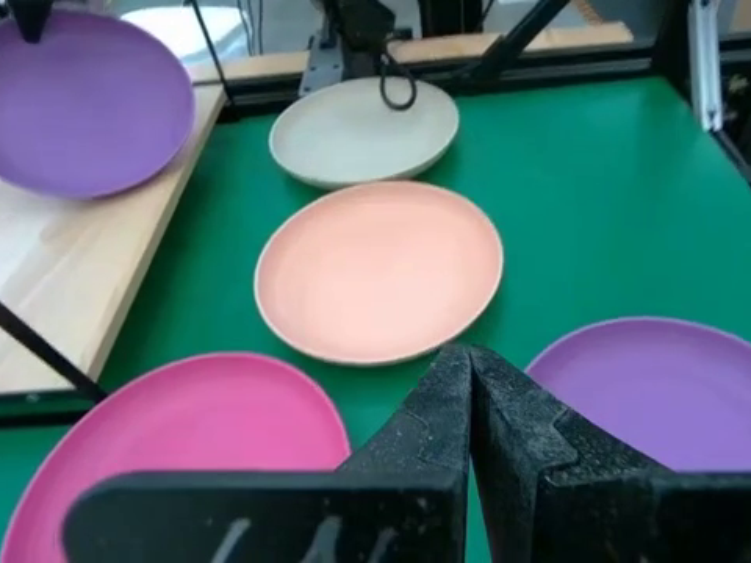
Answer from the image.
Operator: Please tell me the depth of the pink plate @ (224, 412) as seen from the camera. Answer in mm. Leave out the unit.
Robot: 346
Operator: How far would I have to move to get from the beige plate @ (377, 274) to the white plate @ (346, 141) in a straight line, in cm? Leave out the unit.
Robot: 19.6
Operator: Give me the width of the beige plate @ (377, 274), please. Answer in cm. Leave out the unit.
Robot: 19.3
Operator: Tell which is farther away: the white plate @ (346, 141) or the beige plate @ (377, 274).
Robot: white plate
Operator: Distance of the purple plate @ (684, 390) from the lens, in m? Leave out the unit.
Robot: 0.323
